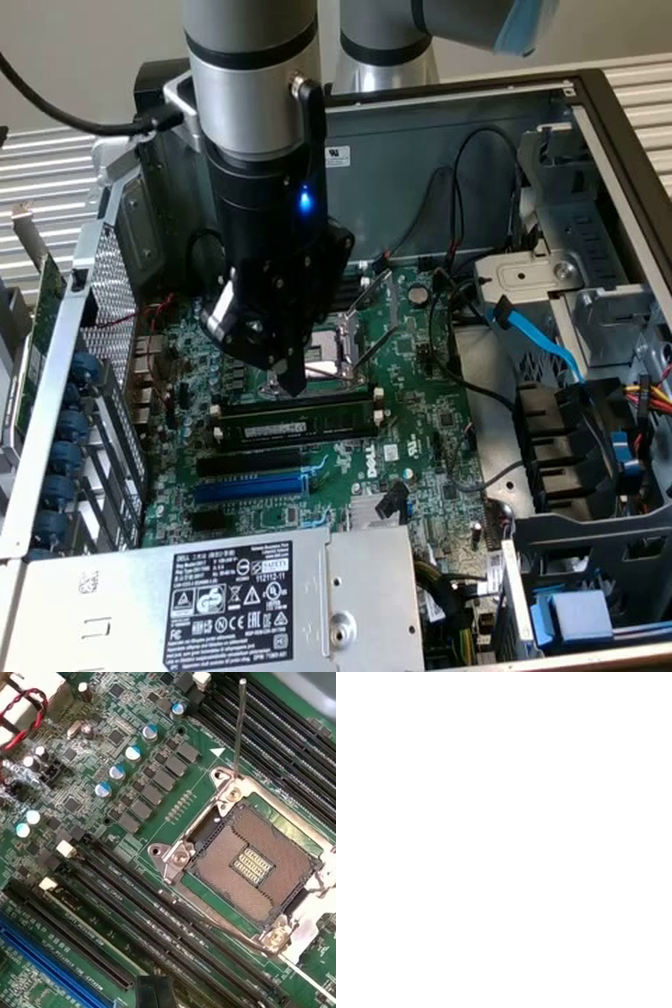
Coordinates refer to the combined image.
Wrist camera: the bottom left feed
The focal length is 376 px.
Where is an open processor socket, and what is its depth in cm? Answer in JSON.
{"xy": [253, 863], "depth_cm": 21.3}
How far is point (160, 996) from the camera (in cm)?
12.5
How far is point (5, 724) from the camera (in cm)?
19.8
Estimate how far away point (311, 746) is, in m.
0.212
